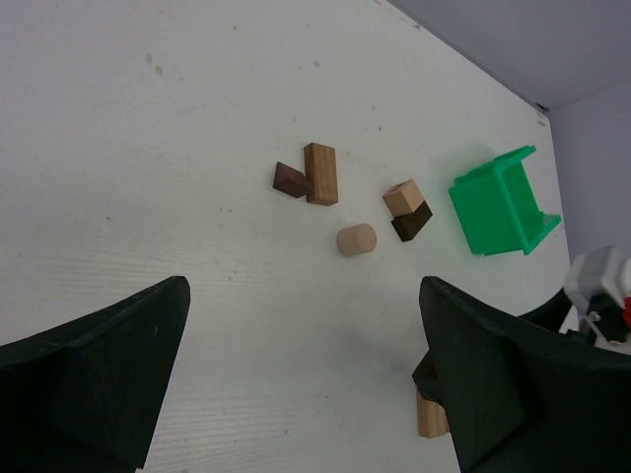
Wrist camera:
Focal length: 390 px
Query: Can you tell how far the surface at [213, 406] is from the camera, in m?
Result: Estimated at 0.290 metres.
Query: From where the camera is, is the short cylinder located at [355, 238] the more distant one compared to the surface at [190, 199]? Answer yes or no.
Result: yes
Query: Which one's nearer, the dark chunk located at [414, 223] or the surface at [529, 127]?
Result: the dark chunk located at [414, 223]
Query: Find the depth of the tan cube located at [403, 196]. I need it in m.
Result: The depth is 0.430 metres.
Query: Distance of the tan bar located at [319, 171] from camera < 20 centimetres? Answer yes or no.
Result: no
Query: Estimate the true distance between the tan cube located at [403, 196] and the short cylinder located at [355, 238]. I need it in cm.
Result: roughly 9.1 centimetres
